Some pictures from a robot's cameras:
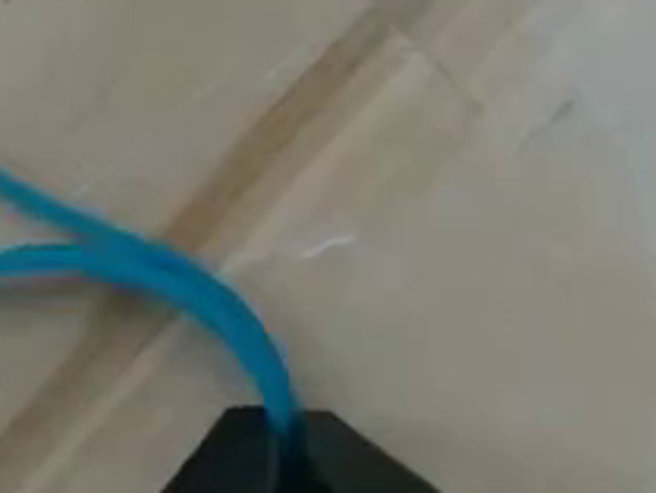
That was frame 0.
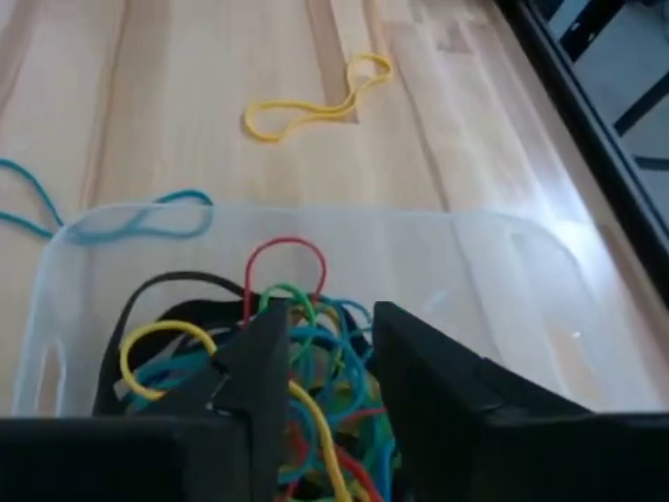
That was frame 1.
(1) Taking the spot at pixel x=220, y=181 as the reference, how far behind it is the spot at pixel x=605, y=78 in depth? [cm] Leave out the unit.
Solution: 184.9
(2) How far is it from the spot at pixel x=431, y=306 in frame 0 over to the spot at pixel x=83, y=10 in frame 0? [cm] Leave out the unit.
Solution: 4.0
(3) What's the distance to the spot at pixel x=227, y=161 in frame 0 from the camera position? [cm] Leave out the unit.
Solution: 8.8
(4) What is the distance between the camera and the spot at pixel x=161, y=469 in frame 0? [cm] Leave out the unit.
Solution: 9.1
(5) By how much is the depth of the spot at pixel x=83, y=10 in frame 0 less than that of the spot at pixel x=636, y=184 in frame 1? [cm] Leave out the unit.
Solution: 26.0
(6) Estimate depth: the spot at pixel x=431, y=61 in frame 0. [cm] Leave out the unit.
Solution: 8.9
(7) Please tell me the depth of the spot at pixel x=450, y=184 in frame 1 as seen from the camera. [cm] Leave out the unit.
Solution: 31.4
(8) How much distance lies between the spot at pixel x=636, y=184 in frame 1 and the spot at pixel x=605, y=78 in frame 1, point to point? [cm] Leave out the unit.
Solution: 214.8
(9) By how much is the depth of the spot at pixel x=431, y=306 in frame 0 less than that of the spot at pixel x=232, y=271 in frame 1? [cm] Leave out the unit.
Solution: 14.1
